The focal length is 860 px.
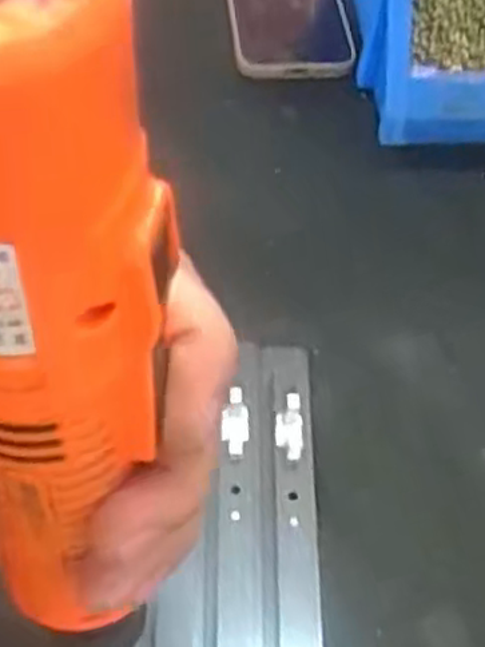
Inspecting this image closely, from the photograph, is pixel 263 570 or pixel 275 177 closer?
pixel 263 570

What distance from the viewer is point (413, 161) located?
1.694 ft

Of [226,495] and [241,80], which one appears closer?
[226,495]

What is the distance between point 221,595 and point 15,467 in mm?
192

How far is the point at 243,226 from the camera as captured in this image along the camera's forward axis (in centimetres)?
52.2

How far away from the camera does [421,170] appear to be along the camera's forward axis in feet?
1.698

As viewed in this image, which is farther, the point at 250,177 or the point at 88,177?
the point at 250,177

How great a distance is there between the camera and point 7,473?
0.180 m

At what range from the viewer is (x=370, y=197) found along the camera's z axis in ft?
1.717

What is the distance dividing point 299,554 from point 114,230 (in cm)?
25.5

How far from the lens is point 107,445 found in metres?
0.181

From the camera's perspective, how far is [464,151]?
20.16 inches

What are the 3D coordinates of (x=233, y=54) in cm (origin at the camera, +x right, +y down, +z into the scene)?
(-0.6, -17.3, 54.6)

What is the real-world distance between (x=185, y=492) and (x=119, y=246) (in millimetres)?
78

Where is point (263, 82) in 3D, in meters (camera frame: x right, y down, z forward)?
(0.014, -0.155, 0.546)

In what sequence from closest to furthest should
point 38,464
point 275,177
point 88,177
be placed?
point 88,177
point 38,464
point 275,177

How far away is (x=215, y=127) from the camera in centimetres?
52.4

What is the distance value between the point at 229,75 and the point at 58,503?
1.330 ft

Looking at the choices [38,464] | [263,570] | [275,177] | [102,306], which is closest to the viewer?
[102,306]

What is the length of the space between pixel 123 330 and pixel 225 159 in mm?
382

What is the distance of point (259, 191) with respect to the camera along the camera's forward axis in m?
0.518

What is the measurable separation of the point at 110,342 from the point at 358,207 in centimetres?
39.2

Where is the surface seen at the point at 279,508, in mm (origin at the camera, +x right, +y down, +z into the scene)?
(16, 79, 370)
